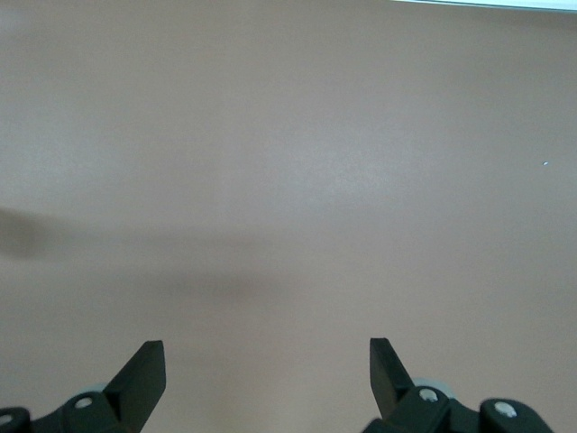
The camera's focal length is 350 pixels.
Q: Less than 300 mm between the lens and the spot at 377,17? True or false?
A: false
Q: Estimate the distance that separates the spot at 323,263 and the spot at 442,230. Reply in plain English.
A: The real-world distance between the spot at 323,263 and the spot at 442,230 is approximately 227 mm.
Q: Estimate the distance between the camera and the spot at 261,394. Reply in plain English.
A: Seen from the camera, the spot at 261,394 lies at a depth of 669 mm.
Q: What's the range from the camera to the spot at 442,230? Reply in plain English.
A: The z-distance from the camera to the spot at 442,230 is 639 mm.
